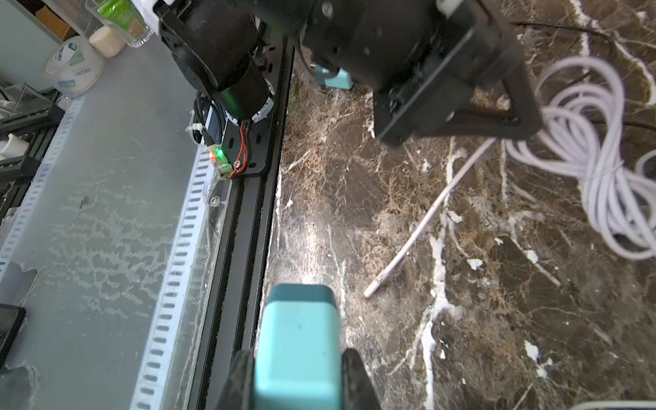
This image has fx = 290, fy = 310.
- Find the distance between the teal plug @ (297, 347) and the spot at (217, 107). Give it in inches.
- Around 13.7 in, point to point.
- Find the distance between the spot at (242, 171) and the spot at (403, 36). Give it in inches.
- Around 9.6 in, point to point.
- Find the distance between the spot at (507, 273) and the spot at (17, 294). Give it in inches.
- Around 23.8 in, point to point.
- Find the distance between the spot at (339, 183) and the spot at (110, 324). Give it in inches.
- Around 12.0 in, point to point.
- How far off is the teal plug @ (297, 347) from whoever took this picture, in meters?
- About 0.080 m from the camera.
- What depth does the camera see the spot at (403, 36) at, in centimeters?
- Roughly 14.3 cm from the viewpoint.
